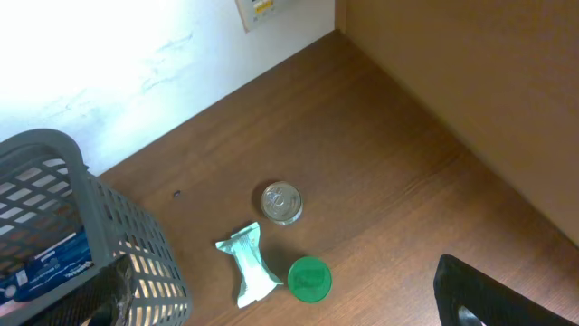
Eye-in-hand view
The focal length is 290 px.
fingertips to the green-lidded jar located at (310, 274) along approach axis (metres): 0.255
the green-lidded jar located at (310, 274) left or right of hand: right
